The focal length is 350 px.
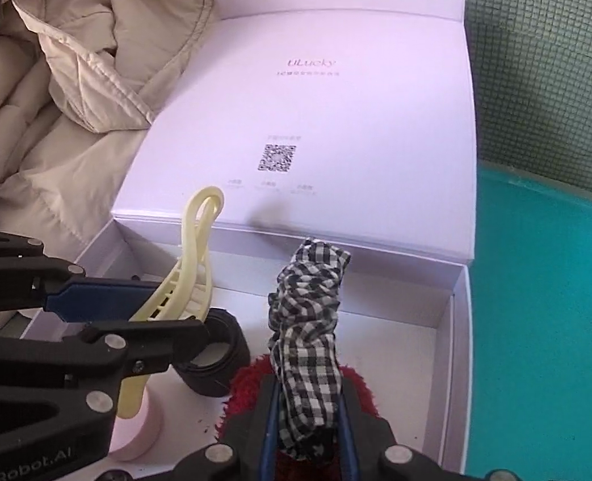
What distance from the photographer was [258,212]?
0.187 metres

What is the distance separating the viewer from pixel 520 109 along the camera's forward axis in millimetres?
312

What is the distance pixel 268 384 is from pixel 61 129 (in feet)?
0.863

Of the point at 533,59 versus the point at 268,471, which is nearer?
the point at 268,471

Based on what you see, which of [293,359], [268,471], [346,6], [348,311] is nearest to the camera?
[268,471]

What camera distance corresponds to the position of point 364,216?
17.4cm

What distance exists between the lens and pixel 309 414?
0.100 m

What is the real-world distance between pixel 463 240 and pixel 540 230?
0.158 m

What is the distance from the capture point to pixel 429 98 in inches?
7.77

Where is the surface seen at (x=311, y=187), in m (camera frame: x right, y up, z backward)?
(0.008, 0.029, -0.186)

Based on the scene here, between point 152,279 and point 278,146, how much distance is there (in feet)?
0.433

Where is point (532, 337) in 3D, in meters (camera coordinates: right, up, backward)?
(0.150, -0.056, -0.180)

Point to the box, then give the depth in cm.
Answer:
(456, 356), 13.8 cm

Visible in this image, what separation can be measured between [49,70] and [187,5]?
143 mm

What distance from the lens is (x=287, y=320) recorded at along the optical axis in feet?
0.399

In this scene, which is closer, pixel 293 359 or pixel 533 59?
pixel 293 359

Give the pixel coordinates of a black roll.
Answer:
(217, 356)

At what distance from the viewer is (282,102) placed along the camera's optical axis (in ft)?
0.715

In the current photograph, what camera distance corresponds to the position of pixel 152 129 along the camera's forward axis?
0.785ft

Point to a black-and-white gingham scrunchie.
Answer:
(308, 322)

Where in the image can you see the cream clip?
(194, 248)
